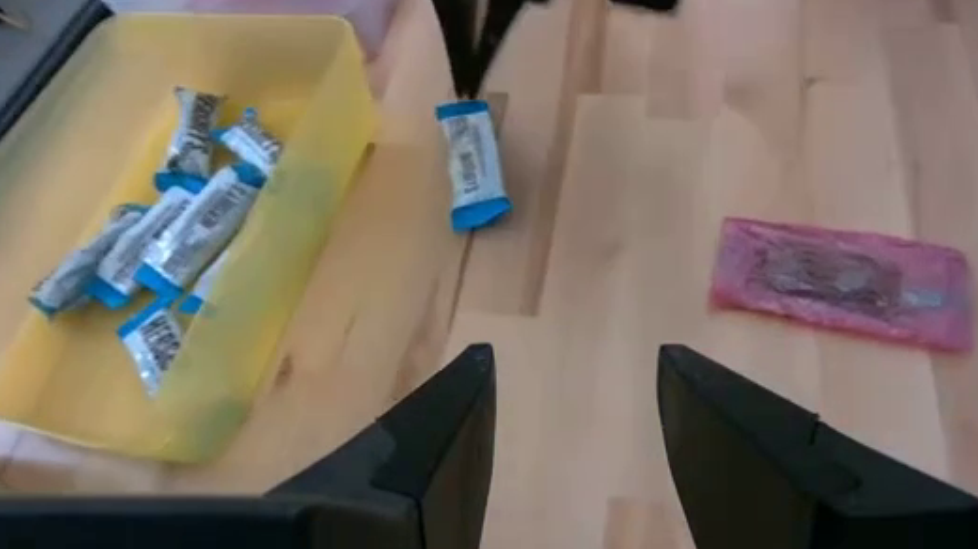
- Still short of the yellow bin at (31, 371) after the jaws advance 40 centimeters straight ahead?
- No.
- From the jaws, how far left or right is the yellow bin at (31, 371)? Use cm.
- 28.7 centimeters to the left.
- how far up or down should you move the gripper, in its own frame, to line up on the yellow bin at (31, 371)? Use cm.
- 11.7 centimeters down.
